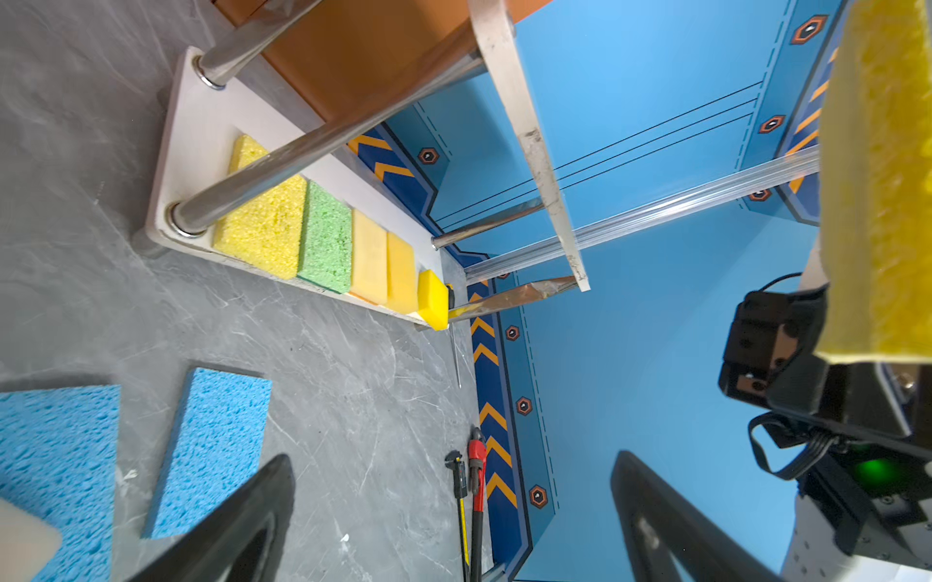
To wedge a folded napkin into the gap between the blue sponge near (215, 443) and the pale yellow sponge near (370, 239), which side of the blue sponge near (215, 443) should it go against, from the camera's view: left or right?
right
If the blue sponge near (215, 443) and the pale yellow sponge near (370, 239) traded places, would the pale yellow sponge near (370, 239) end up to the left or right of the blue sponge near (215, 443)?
left
